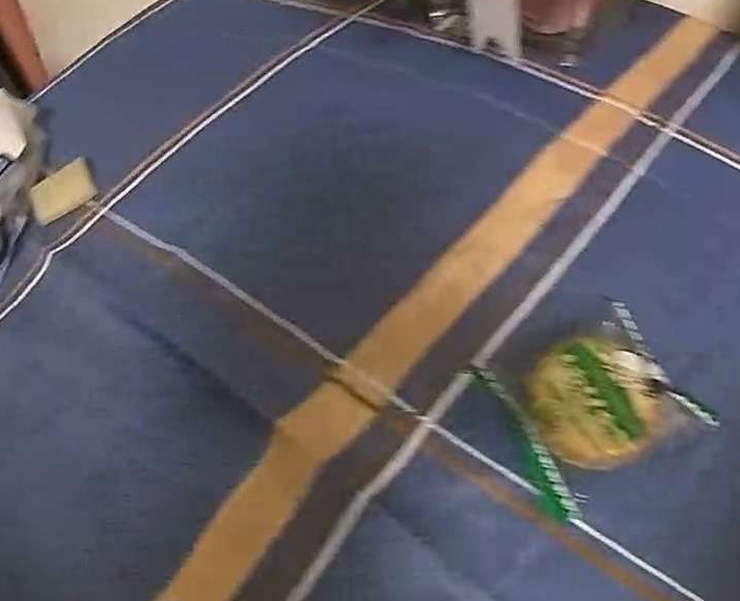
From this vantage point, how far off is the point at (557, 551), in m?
0.20 meters
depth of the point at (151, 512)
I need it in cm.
23 centimeters
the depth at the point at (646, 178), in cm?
30 centimeters
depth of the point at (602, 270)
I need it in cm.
27 centimeters
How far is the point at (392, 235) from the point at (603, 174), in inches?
4 inches
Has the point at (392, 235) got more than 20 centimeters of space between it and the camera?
yep
